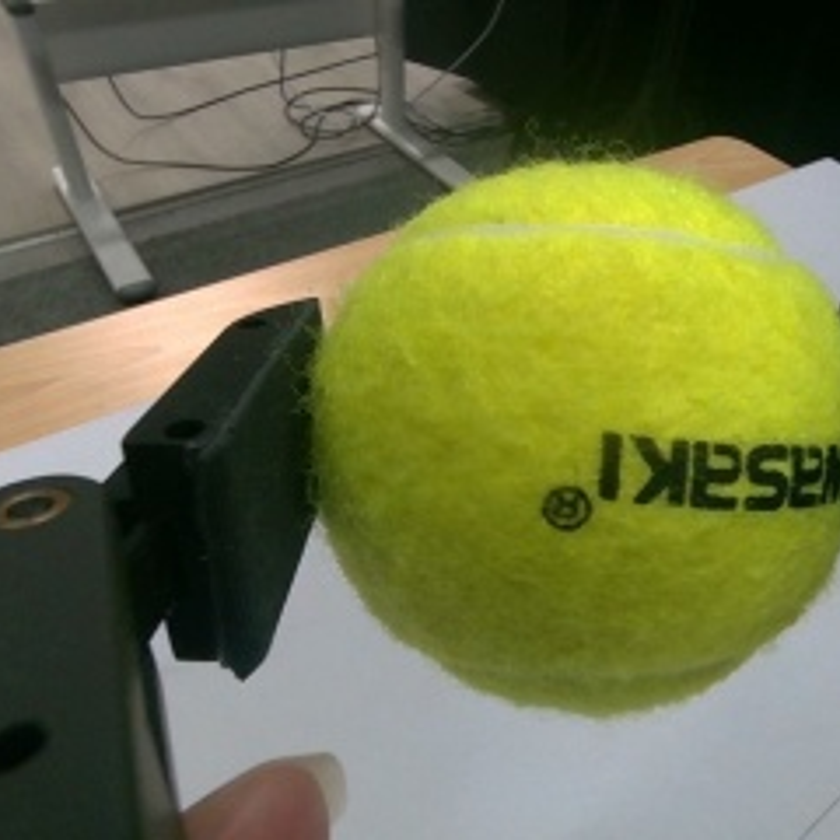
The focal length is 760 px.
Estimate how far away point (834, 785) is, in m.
0.251
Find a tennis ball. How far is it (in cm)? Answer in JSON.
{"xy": [586, 369], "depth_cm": 8.0}
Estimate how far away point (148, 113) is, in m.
1.969
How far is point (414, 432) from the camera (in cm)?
8.5
